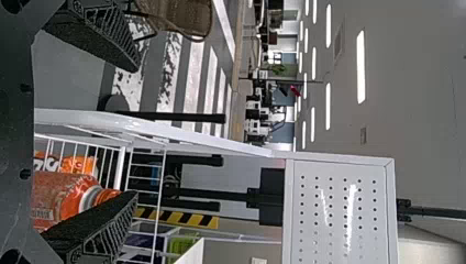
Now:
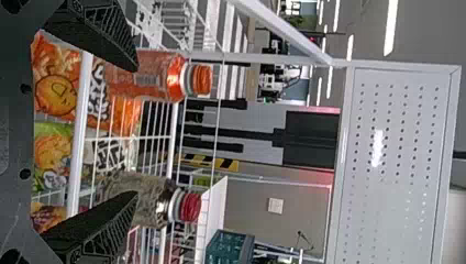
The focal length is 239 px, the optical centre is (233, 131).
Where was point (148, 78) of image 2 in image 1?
[43, 210]
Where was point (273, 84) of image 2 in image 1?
[258, 129]
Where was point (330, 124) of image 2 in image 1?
hidden
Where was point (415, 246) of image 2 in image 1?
out of view
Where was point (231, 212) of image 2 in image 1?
out of view
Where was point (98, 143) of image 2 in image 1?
hidden
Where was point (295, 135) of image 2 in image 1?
[268, 195]
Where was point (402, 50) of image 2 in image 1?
[374, 98]
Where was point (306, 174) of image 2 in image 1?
hidden
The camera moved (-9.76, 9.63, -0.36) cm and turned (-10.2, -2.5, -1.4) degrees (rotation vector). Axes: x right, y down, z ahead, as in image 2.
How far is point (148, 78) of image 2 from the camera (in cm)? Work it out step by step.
Match in image 1: (43, 210)
Lens distortion: small
With the camera's turn undone = (43, 210) rotated by (10.2, 2.5, 1.4) degrees = (65, 159)
Disparity in x = 65 − 148 = -83 px
Pixels from centre = 65 − 233 = -168 px
Depth = (focal length × move right − pixels from centre × move ahead) ÷ disparity = (239 × (-9.76) − (-168) × (-0.36)) ÷ (-83) = (-2332.64 − 60.48) ÷ (-83) = -2393.12 ÷ (-83) = 28.8 cm
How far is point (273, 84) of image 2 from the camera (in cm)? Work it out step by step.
Match in image 1: (258, 129)
Lens distortion: small
With the camera's turn undone = (258, 129) rotated by (10.2, 2.5, 1.4) degrees = (270, 87)
Disparity in x = 270 − 273 = -3 px, too small to triangulate
Depth ≈ 919.8 cm
